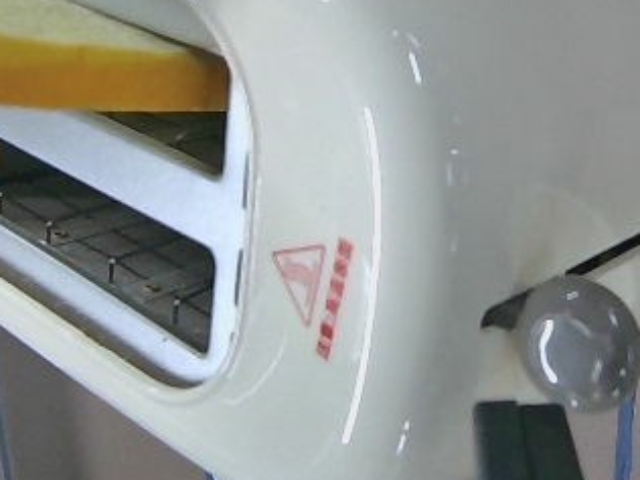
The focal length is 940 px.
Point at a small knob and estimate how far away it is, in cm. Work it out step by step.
Location: (578, 335)
Edge pixels: (549, 280), (611, 405)
Apparent span = √((611 - 549)² + (405 - 280)²) = 140 px
Real span ≈ 2.3 cm
Distance = focal length · real span / apparent span = 940 · 2.3 / 140 = 15.4 cm
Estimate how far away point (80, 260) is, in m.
0.246
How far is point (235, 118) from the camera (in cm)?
18.7
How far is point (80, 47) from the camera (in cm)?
18.2
